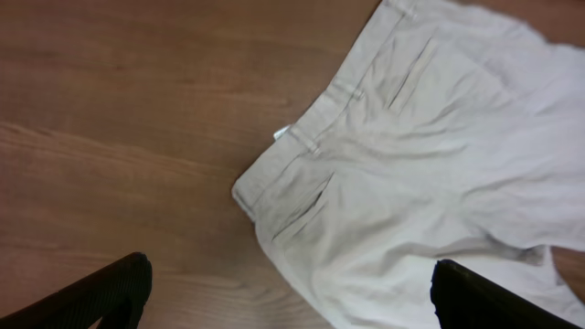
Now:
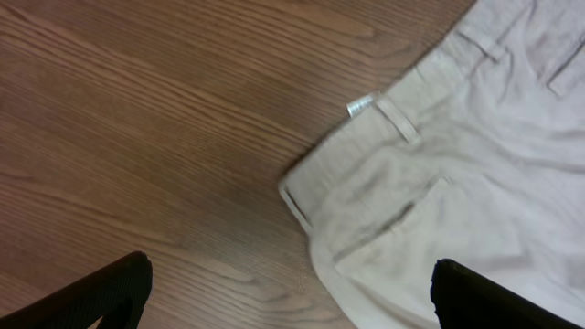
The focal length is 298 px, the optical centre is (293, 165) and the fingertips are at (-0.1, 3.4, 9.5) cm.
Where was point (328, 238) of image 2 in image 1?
[268, 223]
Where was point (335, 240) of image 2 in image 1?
[273, 225]
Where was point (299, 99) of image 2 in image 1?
[249, 151]
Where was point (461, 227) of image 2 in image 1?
[353, 205]
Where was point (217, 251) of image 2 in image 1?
[211, 269]
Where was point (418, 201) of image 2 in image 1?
[323, 190]
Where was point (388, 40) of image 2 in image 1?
[298, 104]
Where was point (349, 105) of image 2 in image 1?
[274, 133]
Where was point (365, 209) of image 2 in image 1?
[290, 200]
